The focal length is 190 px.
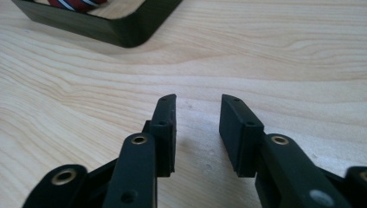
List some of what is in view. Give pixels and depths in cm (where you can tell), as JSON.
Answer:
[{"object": "striped cloth", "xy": [75, 3]}, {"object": "tray", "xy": [130, 36], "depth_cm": 16.0}]

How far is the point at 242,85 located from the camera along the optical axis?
0.13 m

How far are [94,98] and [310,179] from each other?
0.14m

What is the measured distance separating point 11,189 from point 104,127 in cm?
6.8

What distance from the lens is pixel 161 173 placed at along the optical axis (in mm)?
78

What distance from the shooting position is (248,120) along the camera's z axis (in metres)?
0.07

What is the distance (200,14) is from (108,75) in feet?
0.34

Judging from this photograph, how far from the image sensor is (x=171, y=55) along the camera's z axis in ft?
0.51

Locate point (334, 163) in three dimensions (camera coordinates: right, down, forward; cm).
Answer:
(7.6, 2.9, 9.3)

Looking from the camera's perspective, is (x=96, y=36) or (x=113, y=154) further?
(x=96, y=36)

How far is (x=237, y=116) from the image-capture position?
7.7cm

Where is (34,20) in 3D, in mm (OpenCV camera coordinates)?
(-183, -104, 231)

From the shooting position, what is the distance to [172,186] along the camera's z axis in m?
0.10

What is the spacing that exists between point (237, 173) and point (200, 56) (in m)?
0.10

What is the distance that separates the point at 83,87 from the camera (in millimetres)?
156

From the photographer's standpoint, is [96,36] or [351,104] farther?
[96,36]

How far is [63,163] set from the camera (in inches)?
4.81

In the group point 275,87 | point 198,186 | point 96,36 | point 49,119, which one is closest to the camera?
point 198,186
